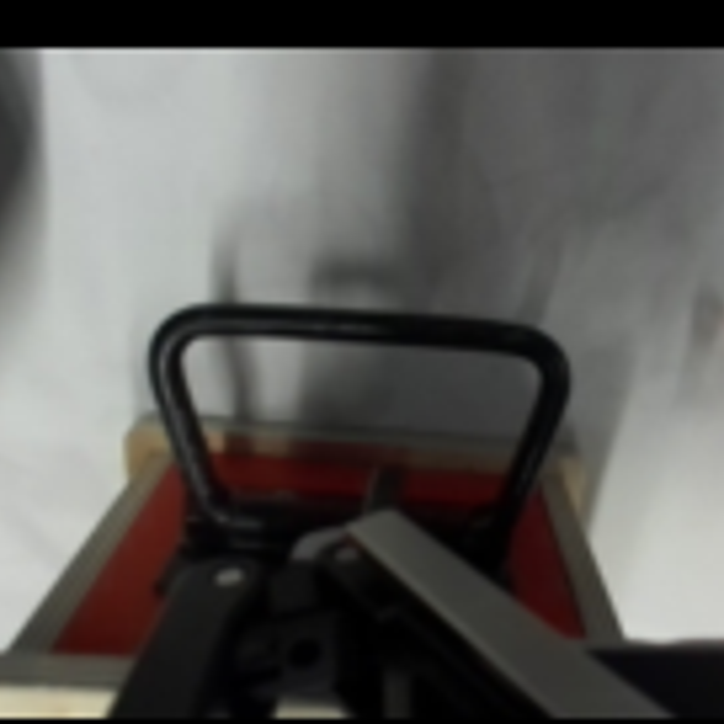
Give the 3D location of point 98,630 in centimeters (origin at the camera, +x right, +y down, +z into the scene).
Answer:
(-5.8, 6.0, 15.0)

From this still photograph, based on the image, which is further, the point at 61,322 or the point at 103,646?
the point at 61,322

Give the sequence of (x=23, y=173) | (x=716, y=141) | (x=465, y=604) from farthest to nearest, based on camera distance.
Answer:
(x=23, y=173) > (x=716, y=141) > (x=465, y=604)

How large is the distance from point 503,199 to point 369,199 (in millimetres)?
40

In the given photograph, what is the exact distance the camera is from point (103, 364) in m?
0.223

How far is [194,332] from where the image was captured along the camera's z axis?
0.531 feet

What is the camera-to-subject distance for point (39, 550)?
0.827ft

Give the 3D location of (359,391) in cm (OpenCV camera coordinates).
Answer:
(0.0, 1.0, 21.9)

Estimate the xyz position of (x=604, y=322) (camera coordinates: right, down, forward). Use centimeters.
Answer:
(7.9, -1.3, 20.4)

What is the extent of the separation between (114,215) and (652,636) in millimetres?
252

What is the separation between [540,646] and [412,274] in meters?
0.143

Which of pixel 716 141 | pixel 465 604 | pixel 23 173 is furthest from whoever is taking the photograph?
pixel 23 173

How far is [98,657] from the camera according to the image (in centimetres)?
13.6

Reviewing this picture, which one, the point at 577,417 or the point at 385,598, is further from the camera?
the point at 577,417

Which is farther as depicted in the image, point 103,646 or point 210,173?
point 210,173

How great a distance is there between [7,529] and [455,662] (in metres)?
0.219

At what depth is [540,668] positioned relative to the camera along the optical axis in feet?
0.234

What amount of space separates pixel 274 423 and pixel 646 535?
145 millimetres

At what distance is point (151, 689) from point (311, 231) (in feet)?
0.477

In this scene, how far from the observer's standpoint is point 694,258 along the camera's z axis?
0.194 metres

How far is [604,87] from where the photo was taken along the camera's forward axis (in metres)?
0.180

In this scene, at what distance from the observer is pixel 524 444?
169 mm

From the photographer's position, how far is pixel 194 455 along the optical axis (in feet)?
0.555
